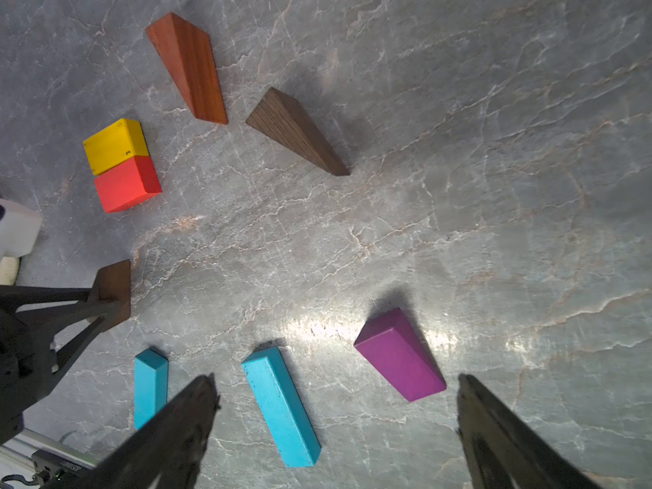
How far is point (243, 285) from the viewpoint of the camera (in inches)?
8.93

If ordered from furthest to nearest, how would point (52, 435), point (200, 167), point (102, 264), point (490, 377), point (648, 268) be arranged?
point (52, 435), point (102, 264), point (200, 167), point (490, 377), point (648, 268)

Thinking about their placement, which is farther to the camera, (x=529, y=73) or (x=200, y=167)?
(x=200, y=167)

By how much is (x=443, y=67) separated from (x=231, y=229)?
0.577 ft

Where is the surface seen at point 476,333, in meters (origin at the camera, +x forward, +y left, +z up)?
(0.168, -0.093, -0.051)

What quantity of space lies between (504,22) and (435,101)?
0.146 feet

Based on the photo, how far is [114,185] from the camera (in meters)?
0.237

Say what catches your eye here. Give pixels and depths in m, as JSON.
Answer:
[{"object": "purple wedge block", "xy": [401, 355], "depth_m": 0.166}]

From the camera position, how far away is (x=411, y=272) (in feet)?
0.574

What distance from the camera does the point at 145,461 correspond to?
0.065m

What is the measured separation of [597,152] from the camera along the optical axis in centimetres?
13.1

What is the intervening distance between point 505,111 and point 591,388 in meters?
0.151

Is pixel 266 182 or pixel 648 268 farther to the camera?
pixel 266 182

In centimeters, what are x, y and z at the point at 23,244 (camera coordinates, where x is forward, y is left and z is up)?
(16.0, 17.4, 0.0)

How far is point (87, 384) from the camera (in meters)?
0.347

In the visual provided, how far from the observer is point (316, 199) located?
189mm

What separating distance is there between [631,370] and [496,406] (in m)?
0.134

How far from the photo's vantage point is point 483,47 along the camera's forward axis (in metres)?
0.139
